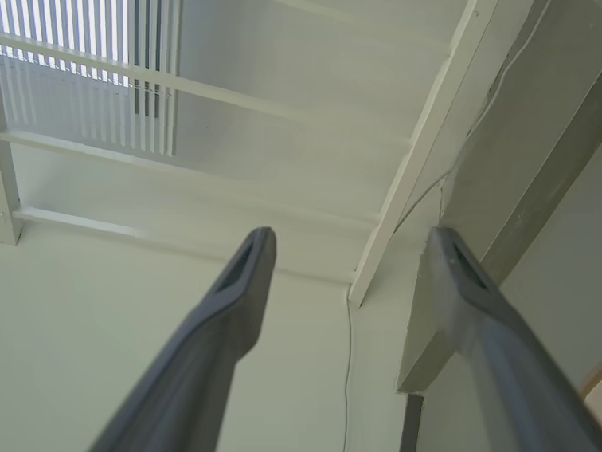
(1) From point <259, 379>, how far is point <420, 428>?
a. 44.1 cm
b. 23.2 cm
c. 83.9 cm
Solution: a
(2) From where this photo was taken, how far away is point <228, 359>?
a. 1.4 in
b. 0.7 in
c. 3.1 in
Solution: c
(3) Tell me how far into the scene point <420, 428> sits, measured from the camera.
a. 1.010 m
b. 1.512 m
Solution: a
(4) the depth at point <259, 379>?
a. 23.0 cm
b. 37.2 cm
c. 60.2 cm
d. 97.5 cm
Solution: d
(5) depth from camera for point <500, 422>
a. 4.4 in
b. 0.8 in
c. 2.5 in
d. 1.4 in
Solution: c
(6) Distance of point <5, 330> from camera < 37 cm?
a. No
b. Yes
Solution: a
